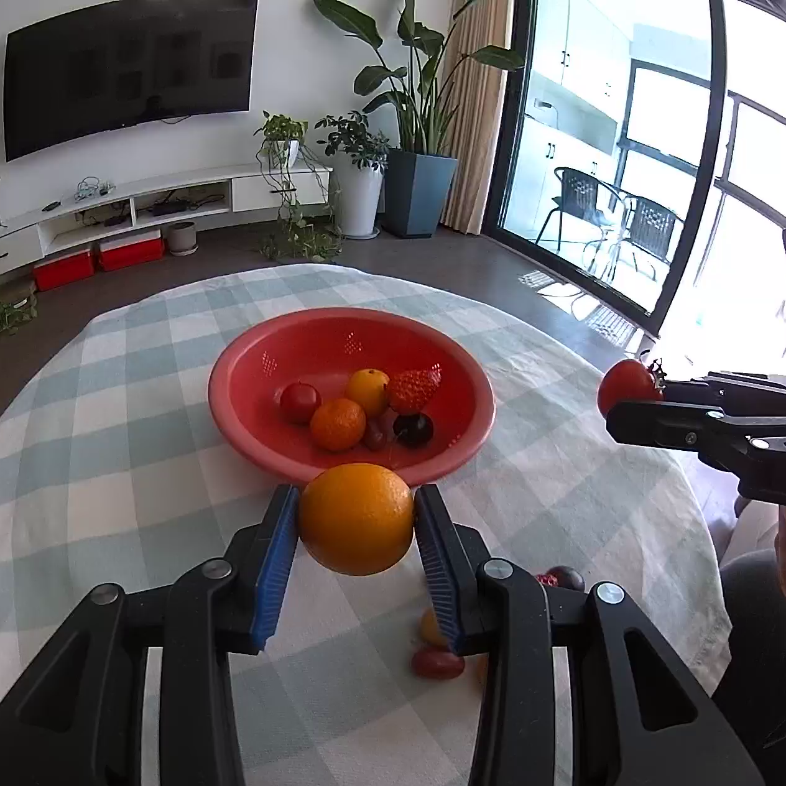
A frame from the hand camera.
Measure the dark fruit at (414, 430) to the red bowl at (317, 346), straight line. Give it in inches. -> 4.6 in.
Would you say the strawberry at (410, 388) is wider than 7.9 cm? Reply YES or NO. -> NO.
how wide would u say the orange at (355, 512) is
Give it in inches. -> 1.4 in.
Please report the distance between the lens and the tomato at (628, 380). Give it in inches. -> 5.4 in.
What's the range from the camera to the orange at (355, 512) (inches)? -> 4.1 in.
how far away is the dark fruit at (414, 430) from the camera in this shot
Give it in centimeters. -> 28.2 cm.
